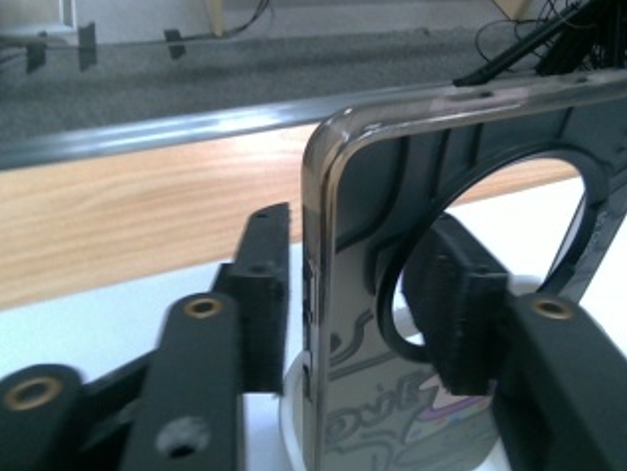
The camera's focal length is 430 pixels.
**Question:** Find the distance between the phone case near (362, 192) and the camera. Report lengths in meters. Roughly is fine.
**Answer:** 0.07

**Question:** Please report the distance between the lens and the surface at (38, 444). Report lengths in meters. Roughly is fine.
**Answer:** 0.05

**Question:** depth of the surface at (626, 420)
Report lengths in meters. Roughly is fine.
**Answer:** 0.05

**Question:** Quick check: how far is the surface at (38, 444) from the phone case near (362, 192) (meters)? Roughly is fine.
**Answer:** 0.05

**Question:** Find the depth of the surface at (366, 190). Report lengths in meters. Roughly is fine.
**Answer:** 0.07

**Question:** Compute the norm of the vector from the surface at (626, 420) to the surface at (366, 190). Report lengths in meters. Roughly is fine.
**Answer:** 0.04

**Question:** Which lies at the greater depth: the surface at (123, 84) or the surface at (230, 212)?
**Answer:** surface at (123, 84)

